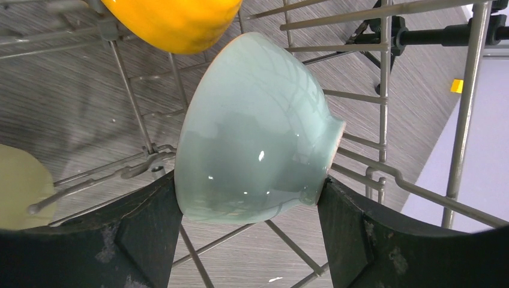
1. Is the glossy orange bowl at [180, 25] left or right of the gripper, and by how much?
left by 37 mm
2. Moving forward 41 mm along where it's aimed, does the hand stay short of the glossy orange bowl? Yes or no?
yes
